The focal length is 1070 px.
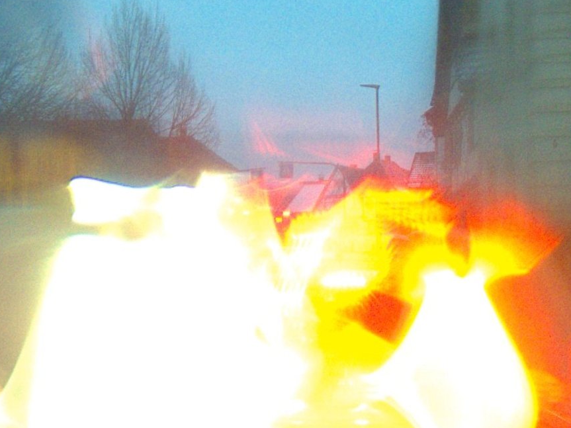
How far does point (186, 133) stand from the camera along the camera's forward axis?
1873 inches

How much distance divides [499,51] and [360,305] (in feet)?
54.8

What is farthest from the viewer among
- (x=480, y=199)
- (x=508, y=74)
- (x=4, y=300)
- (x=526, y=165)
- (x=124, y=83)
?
(x=124, y=83)

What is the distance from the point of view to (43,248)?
42.3 metres

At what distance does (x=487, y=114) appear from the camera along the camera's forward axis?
75.9 ft

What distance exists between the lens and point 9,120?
27673 mm

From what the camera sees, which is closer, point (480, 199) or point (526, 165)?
point (526, 165)

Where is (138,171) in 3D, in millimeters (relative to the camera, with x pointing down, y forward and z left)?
(-1745, 46668, 6364)

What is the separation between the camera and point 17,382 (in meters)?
12.1

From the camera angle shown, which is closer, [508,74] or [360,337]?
[360,337]

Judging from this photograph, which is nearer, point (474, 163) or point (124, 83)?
point (474, 163)

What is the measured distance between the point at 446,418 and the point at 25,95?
25.0m

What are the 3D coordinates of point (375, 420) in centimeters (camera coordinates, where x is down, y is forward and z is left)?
(95, 514, -43)

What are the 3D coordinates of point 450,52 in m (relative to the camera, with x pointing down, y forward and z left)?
(-4.62, 32.07, -4.95)

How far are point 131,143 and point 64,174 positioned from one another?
11.5 m

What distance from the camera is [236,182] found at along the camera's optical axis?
73038 mm

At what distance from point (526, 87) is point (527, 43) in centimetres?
70

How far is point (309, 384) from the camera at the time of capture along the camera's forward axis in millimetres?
5161

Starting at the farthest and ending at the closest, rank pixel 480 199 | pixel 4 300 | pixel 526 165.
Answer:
1. pixel 480 199
2. pixel 4 300
3. pixel 526 165

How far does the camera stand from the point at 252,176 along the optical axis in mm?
71149

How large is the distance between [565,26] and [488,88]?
19.1ft

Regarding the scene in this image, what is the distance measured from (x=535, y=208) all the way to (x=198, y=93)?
32109 mm

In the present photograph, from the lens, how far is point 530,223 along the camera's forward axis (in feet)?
58.8
